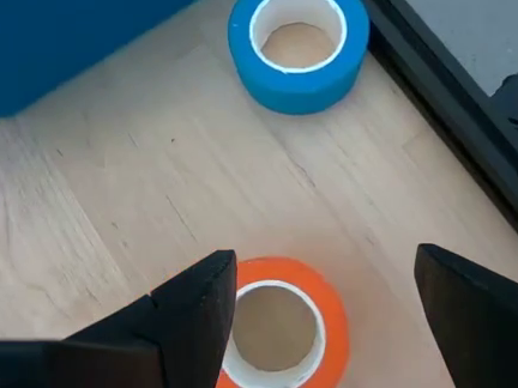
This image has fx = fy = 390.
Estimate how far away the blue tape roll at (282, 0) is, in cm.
16.8
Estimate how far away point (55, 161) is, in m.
0.19
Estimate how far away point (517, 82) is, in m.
0.18
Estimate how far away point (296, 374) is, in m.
0.15
